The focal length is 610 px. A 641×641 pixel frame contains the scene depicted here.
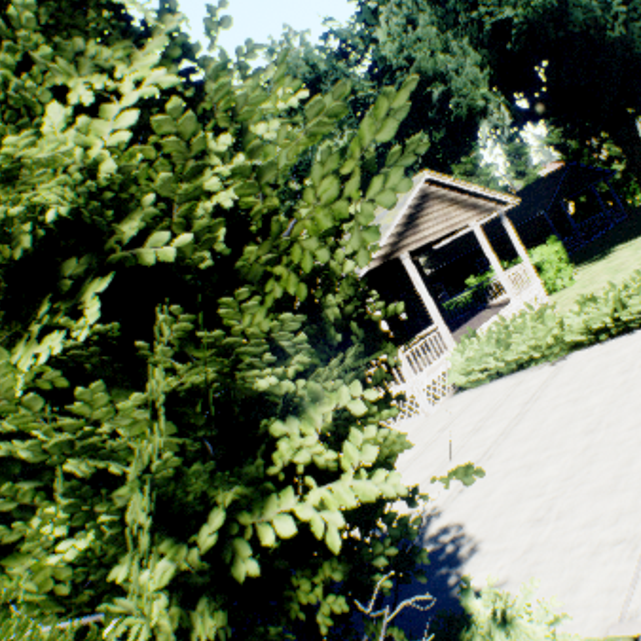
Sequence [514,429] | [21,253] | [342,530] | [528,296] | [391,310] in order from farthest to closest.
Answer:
1. [528,296]
2. [514,429]
3. [391,310]
4. [342,530]
5. [21,253]

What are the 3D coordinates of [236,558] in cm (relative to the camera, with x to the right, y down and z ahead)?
(-31, 94, 263)

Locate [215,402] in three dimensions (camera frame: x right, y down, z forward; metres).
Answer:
(-0.42, 0.34, 2.75)

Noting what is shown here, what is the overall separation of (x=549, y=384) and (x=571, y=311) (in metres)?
2.38

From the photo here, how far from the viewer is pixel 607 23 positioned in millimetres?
20689

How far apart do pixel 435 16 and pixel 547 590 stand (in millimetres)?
27000

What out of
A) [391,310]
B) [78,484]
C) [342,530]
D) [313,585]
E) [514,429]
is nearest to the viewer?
[78,484]

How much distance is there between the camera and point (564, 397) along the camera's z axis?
12.2 meters

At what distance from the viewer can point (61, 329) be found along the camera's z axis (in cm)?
284

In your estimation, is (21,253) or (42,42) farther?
(42,42)

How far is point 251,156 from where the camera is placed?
2.69 metres

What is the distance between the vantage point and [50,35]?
2850mm

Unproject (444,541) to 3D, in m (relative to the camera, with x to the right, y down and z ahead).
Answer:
(1.92, 3.27, 9.19)

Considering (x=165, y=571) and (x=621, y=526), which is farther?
(x=621, y=526)

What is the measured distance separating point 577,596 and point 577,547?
901 mm

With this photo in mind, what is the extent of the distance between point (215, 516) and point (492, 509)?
7.63m

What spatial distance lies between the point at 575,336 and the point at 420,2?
757 inches

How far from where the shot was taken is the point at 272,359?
2.65m

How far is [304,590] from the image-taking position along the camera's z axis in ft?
9.29

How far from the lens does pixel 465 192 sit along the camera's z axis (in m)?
22.4

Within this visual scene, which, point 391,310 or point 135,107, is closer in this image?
point 135,107

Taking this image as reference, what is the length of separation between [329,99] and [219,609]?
2.23 m

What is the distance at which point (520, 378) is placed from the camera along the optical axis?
614 inches
